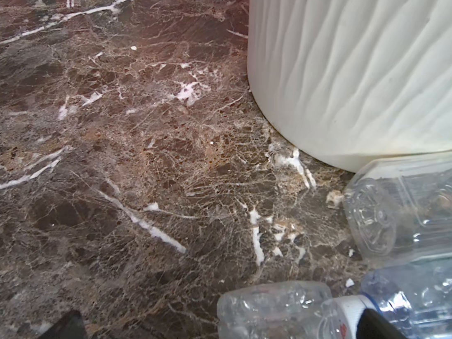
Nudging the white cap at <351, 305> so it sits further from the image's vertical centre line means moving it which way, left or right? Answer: Right
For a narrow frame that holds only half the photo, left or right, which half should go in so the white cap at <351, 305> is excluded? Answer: Left
